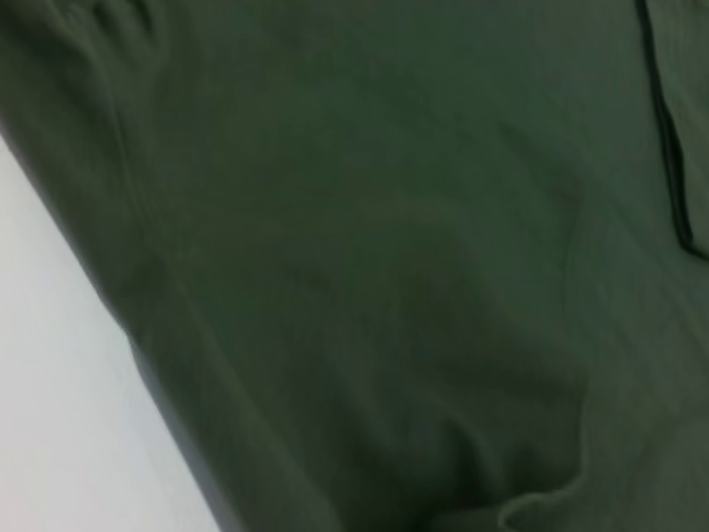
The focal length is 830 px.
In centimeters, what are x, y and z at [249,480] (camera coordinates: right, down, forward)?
(-2.6, 5.4, 21.1)

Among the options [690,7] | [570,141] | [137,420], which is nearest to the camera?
[137,420]

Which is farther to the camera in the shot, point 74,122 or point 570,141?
point 570,141

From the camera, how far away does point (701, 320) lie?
0.351m

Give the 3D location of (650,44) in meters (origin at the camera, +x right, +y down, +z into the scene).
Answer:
(0.157, -0.118, 0.449)

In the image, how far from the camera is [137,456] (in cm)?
20.1

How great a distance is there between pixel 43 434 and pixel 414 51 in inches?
8.48

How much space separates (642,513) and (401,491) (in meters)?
0.094

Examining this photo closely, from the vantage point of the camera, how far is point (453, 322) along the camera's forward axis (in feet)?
0.905

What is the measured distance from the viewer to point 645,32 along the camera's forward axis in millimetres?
454

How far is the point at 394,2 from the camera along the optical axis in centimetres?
34.8

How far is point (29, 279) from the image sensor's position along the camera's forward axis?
208 mm

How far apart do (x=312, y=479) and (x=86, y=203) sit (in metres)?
0.095

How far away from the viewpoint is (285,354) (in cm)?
23.4

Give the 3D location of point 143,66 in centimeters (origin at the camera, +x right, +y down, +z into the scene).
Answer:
(-6.6, -6.2, 25.8)

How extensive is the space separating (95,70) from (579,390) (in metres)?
0.189

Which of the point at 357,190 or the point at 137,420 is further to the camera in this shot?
the point at 357,190

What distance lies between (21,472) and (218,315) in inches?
2.52

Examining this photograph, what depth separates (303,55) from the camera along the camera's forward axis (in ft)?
0.990

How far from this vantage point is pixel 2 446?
0.610 ft

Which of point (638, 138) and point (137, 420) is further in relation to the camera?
point (638, 138)

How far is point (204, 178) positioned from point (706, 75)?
326 millimetres

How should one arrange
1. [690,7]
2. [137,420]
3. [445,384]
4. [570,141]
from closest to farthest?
[137,420]
[445,384]
[570,141]
[690,7]
